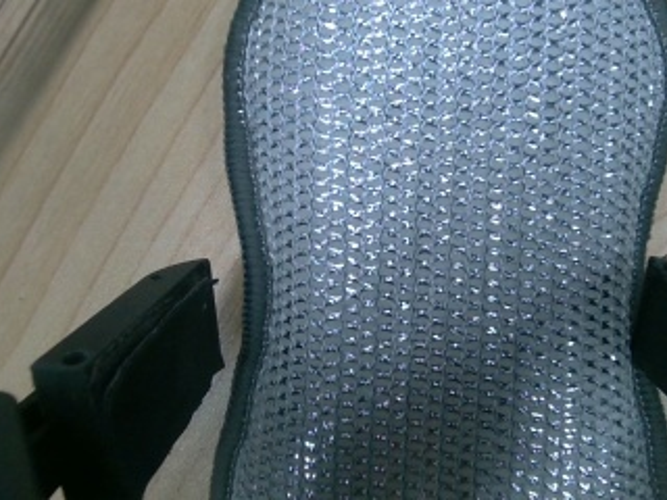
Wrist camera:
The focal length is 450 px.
Q1. Check whether the spot at pixel <492, 226> lies at a greater depth than the spot at pixel <111, 217>. (yes/no)
A1. No.

Q2. Is the spot at pixel <53, 167> further back in the scene than the spot at pixel <384, 105>? (yes/no)
A2. Yes.

Q3. Camera-to-spot at pixel <582, 330> range?
A3. ~77 millimetres.

Q4. What distance is there between the spot at pixel <363, 303> and the spot at pixel <384, 105>?
A4. ~35 millimetres.

Q5. Using depth, how far is the spot at pixel <434, 82> from the spot at pixel <582, 330>?
A5. ~52 millimetres.

